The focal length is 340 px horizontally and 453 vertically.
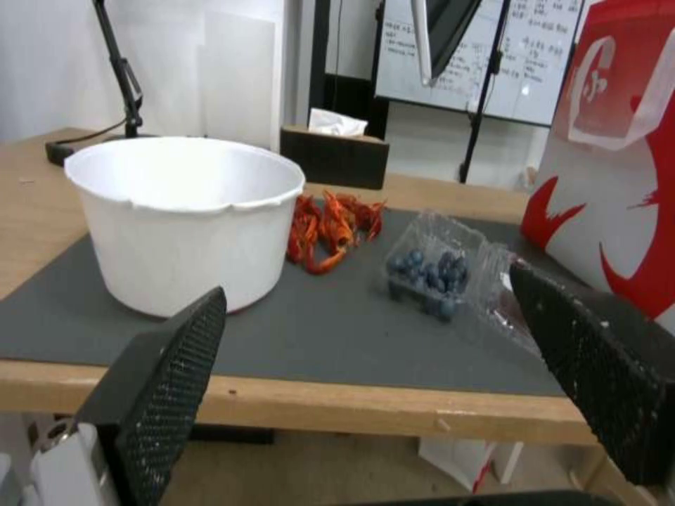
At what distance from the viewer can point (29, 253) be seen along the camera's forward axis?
0.38 meters

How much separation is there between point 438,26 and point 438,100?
1547 millimetres

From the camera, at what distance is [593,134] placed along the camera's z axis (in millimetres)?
471

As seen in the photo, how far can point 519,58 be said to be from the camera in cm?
241.3

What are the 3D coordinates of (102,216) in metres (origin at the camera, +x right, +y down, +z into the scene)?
(-0.190, -0.028, 0.277)

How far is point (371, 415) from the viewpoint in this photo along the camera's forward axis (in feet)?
0.90

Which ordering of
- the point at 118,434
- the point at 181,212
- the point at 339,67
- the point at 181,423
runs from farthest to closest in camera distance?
the point at 339,67
the point at 181,212
the point at 181,423
the point at 118,434

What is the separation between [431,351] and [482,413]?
0.07m

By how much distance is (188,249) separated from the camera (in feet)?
0.94

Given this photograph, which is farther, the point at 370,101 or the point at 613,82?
the point at 370,101

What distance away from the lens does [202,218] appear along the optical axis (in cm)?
27.7

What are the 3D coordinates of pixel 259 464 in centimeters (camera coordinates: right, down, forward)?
(-25.2, 50.6, 113.6)

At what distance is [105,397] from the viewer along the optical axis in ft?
0.24

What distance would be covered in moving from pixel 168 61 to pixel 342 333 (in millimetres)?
708

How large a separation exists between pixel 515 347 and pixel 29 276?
50.6 cm

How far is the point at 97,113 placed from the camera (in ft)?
2.63

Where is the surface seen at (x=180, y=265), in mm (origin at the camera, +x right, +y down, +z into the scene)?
(-132, 2, 291)

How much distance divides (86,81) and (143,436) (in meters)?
0.95

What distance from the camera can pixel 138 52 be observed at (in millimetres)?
766

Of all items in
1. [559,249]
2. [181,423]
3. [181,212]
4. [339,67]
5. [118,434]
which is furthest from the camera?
[339,67]

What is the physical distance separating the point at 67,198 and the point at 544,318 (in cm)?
61.7

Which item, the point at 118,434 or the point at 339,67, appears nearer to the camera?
the point at 118,434

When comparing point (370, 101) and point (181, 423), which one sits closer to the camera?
point (181, 423)
